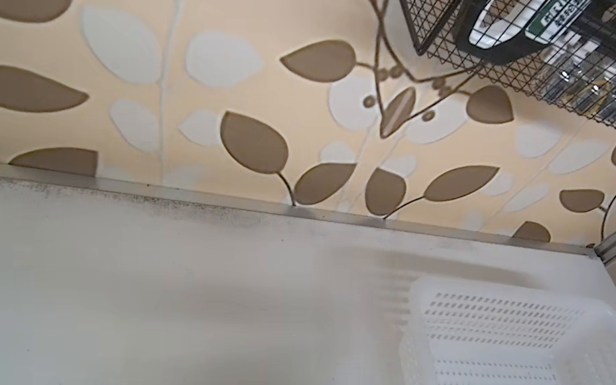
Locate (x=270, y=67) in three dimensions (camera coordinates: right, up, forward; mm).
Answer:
(-42, 126, 524)

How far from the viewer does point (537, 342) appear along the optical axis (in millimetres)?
621

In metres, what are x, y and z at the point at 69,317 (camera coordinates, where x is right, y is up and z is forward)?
(-0.249, -0.123, 0.449)

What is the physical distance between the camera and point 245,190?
652mm

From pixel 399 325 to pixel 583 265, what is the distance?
1.539 ft

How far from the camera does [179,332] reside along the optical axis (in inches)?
18.83

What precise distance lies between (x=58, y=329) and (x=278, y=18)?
1.226ft

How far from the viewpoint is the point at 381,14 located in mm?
499

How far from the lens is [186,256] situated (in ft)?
1.792

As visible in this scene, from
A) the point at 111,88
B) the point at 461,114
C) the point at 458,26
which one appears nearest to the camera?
the point at 458,26

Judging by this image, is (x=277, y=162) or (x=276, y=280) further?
(x=277, y=162)

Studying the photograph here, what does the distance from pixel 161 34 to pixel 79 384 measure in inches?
13.29

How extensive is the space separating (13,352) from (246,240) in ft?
0.933

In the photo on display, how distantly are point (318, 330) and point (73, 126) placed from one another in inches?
14.65

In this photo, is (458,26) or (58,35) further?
(58,35)

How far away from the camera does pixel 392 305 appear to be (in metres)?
0.608

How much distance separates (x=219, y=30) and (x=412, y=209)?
0.407m

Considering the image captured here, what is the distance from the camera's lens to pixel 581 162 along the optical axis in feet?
2.358

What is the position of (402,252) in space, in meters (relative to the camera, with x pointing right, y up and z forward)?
(0.146, -0.091, 0.681)

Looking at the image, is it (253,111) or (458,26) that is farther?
(253,111)

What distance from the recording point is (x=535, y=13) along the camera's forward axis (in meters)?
0.343

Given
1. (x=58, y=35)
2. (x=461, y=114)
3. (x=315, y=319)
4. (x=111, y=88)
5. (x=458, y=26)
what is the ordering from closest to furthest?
(x=458, y=26) → (x=58, y=35) → (x=111, y=88) → (x=315, y=319) → (x=461, y=114)

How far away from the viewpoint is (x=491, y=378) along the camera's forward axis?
0.580m
